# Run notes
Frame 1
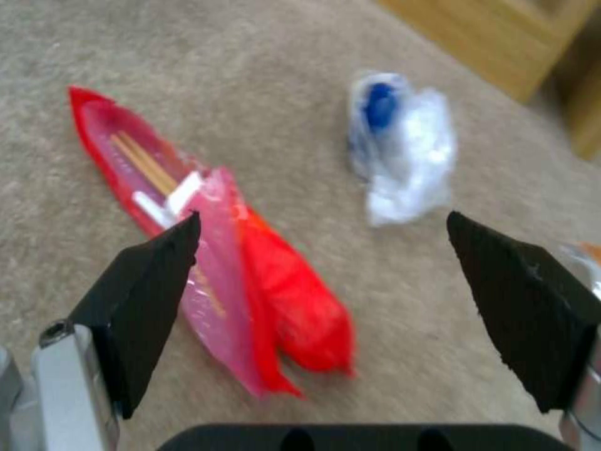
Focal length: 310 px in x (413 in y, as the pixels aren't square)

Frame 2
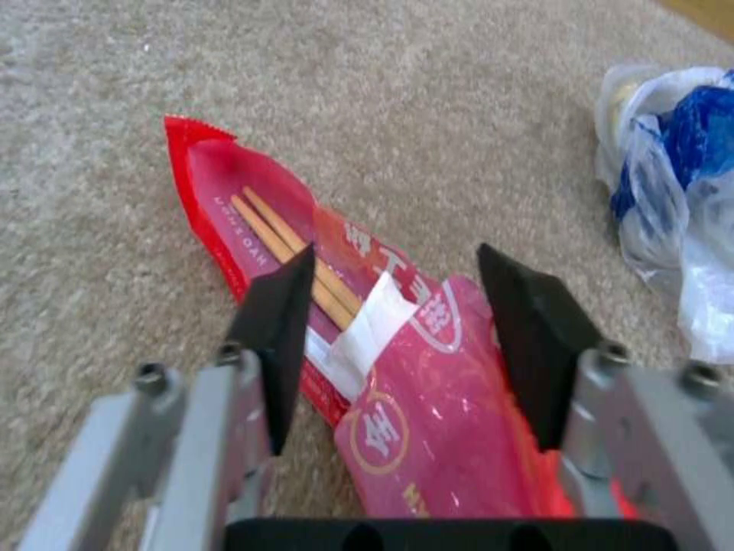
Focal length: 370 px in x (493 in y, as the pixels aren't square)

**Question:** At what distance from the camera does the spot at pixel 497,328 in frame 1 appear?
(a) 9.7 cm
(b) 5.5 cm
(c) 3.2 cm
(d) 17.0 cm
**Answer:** (a) 9.7 cm

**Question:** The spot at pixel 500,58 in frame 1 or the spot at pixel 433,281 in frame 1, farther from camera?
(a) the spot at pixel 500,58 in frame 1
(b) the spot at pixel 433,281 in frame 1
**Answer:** (a) the spot at pixel 500,58 in frame 1

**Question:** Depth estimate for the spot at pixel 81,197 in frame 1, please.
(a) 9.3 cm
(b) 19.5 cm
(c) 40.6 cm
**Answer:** (b) 19.5 cm

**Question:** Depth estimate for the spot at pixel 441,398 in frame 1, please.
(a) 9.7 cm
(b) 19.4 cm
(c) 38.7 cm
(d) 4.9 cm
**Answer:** (b) 19.4 cm

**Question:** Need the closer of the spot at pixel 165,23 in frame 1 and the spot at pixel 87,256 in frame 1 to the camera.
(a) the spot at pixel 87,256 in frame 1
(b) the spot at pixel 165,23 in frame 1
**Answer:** (a) the spot at pixel 87,256 in frame 1

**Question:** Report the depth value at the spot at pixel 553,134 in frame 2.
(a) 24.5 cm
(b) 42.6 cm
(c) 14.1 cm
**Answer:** (a) 24.5 cm

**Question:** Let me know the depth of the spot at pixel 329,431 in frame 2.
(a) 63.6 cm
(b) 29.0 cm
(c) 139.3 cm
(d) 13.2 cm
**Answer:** (d) 13.2 cm

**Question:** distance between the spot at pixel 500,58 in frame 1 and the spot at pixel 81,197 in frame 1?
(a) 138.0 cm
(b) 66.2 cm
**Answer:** (b) 66.2 cm

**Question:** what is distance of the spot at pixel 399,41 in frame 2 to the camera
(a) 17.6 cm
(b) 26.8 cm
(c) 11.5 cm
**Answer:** (b) 26.8 cm

